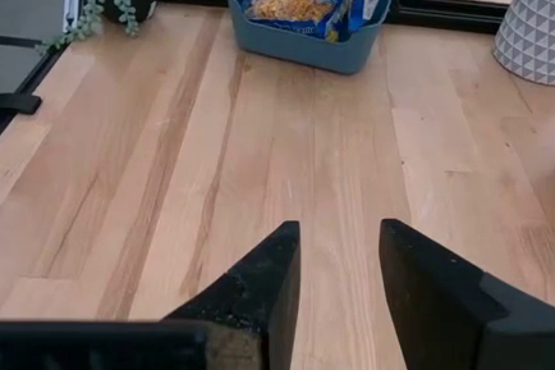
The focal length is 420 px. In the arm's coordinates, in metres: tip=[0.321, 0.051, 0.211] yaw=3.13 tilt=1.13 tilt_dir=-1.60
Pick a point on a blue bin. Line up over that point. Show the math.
Blue bin: at (303, 46)
Where the gripper would land: below the picture
Offset right in the picture ≈ 0.002 m
Offset up in the picture ≈ 0.400 m
Picture right, in the arm's axes = (cos(yaw), sin(yaw)) = (cos(3.13), sin(3.13)) = (-1.000, 0.012)
Picture up, in the arm's axes = (-sin(yaw), cos(yaw)) = (-0.012, -1.000)
Move = offset right * picture right + offset up * picture up = 0.002 * (-1.000, 0.012) + 0.400 * (-0.012, -1.000) = (-0.007, -0.400) m
Target = tip + move = (0.321, 0.051) + (-0.007, -0.400) = (0.314, -0.349) m
Distance to move = sqrt((-0.007)^2 + (-0.400)^2) = 0.400 m
Lined up to begin with (within 0.02 m)? 0.400 >= 0.02, so no
